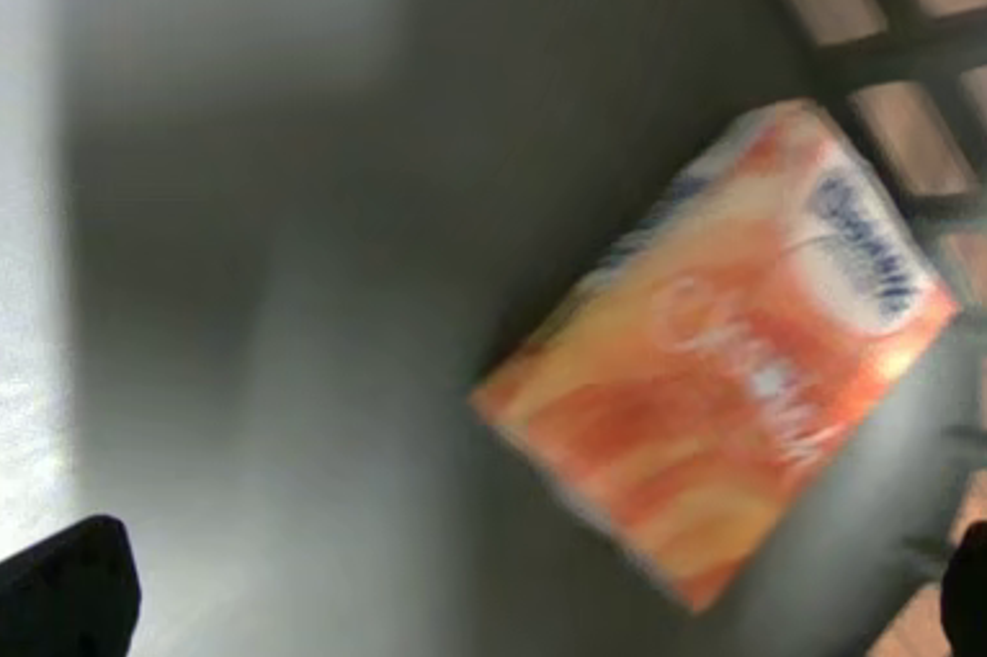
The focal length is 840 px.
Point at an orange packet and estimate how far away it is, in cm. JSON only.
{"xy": [725, 346], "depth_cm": 13.8}
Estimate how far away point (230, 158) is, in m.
0.132
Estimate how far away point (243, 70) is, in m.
0.131
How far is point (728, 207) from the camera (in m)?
0.141
